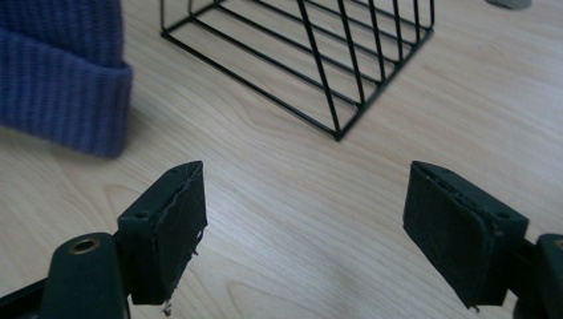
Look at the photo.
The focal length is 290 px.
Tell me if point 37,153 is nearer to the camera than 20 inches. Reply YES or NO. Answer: YES
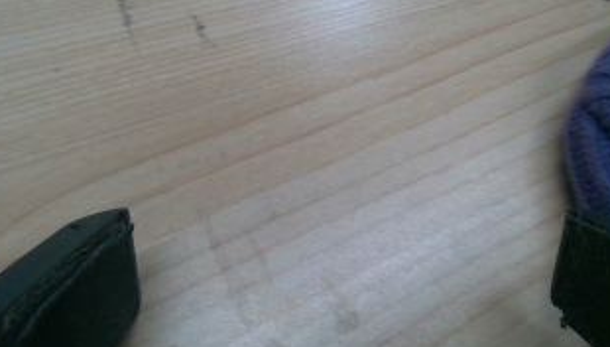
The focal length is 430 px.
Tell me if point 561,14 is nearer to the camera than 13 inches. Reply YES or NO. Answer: YES
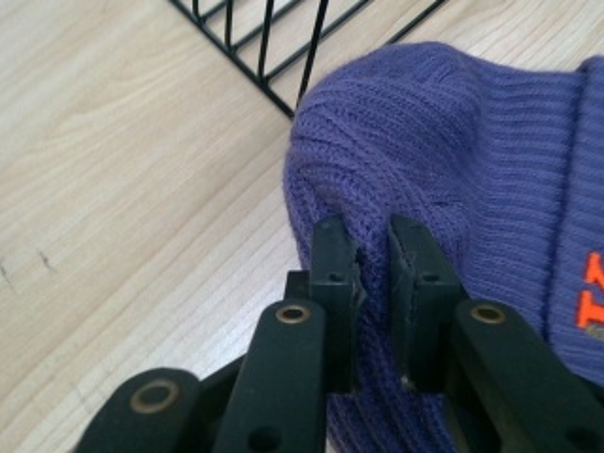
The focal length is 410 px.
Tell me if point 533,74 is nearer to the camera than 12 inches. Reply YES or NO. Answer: YES
